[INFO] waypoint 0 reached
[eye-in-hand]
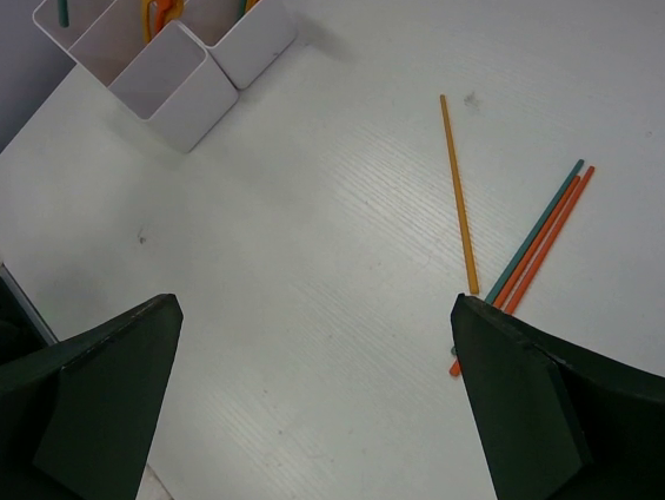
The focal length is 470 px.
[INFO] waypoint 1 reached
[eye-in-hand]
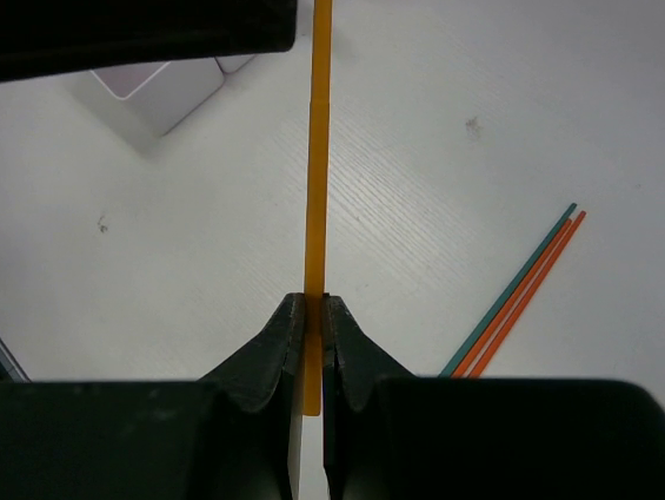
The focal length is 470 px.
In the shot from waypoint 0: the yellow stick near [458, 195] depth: 16 inches
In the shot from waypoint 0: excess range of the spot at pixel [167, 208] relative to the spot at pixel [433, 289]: 4 inches
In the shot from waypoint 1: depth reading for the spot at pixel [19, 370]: 16 inches
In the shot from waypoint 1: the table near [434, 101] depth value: 17 inches
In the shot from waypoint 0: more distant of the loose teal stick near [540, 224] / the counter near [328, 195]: the counter
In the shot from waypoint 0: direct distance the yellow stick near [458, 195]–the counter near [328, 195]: 5 inches
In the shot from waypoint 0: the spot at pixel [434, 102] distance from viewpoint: 17 inches
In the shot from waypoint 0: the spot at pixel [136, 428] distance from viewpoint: 4 inches
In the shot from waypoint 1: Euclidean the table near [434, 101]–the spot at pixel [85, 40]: 16 inches
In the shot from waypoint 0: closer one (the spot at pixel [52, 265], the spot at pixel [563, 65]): the spot at pixel [563, 65]
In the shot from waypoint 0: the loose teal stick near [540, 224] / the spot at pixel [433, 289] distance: 4 inches
